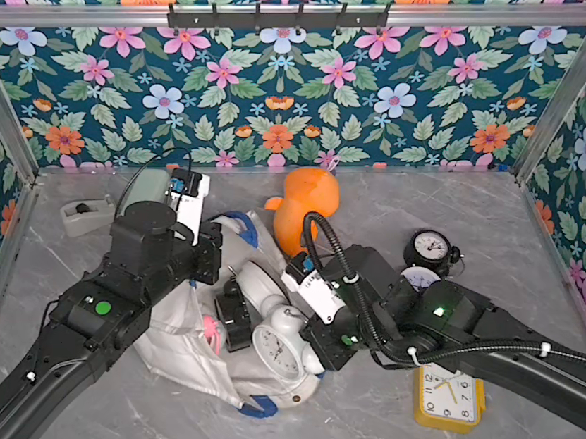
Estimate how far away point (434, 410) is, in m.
0.849
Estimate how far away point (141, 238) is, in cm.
52.9
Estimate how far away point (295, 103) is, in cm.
112.8
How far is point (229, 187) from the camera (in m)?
1.206
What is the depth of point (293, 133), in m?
1.194
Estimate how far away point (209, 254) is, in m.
0.652
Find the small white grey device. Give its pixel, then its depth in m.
(80, 220), 1.093 m
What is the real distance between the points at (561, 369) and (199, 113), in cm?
87.2
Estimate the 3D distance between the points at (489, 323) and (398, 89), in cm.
70.8
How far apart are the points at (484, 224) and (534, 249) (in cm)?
11.0
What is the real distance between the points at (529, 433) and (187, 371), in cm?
57.4
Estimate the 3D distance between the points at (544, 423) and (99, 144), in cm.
105.6
